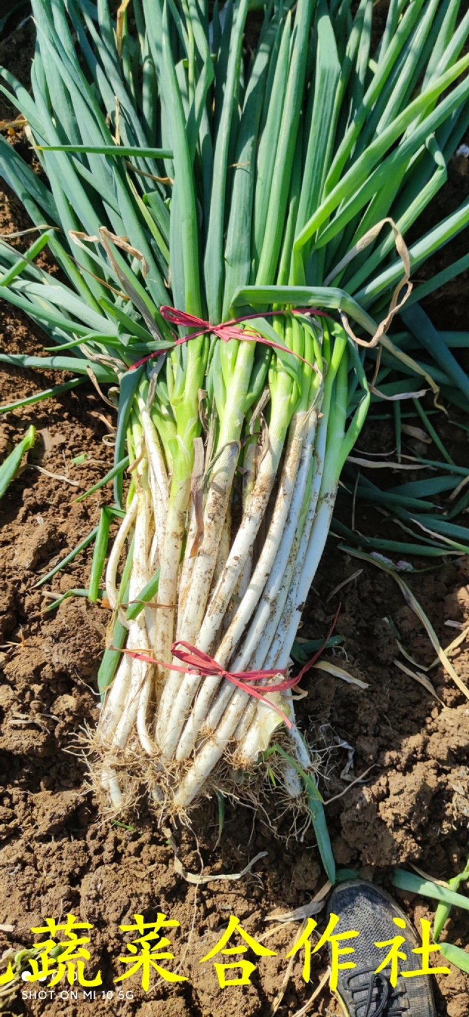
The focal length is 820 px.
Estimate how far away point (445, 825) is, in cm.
83.6
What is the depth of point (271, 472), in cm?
75.3
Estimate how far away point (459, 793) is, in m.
0.838
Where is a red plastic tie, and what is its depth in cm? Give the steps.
Pixel: (235, 678)
Endpoints: (122, 651), (302, 675)
Size in the image = √((302 - 122)² + (675 - 651)²) = 182 px
Physical size ≈ 16.5 cm
Distance from the camera = focal length × physical size / size in the image = 820 × 16.5 / 182 = 74.3 cm
